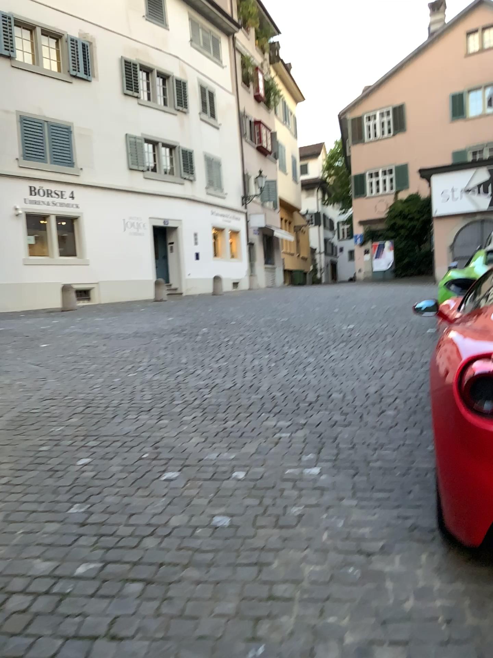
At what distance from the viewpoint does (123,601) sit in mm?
2148

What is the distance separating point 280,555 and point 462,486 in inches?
34.9

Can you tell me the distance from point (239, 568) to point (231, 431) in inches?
73.6

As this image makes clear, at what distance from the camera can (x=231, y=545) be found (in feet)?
8.26

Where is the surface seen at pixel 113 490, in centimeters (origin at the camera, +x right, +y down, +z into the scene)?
(-78, 99, 321)

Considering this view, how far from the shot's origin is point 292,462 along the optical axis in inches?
137

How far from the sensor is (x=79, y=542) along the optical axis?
8.60 ft

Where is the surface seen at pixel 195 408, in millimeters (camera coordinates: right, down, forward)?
(-446, 770, 4863)

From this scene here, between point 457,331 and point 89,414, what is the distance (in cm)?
354

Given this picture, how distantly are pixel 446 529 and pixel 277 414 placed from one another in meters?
2.43

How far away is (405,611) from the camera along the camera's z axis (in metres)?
1.98

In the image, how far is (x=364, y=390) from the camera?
16.4ft

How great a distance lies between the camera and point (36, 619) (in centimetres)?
208

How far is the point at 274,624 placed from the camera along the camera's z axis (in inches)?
77.0

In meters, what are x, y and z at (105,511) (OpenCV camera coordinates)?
(-0.75, 1.02, 2.94)

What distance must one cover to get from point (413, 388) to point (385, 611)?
318 cm

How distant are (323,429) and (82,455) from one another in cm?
175

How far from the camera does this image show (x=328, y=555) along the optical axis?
7.81ft
